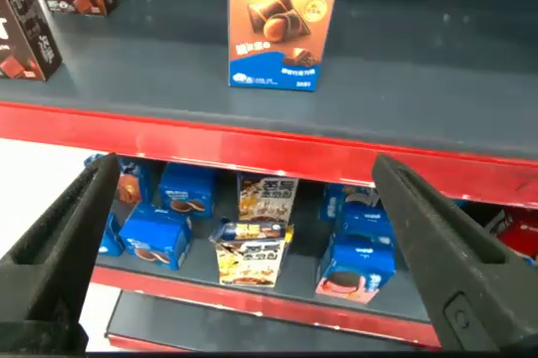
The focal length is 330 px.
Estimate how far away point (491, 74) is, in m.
0.343
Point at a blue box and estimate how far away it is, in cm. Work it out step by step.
Position in the image: (280, 45)
Edge pixels: (228, 45), (324, 45)
Apparent size = 324 - 228 = 96 px
Physical size ~ 8.5 cm
Distance from the camera = focal length * physical size / apparent size = 330 * 8.5 / 96 = 29.2 cm
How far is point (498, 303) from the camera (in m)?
0.067
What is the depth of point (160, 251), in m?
0.607
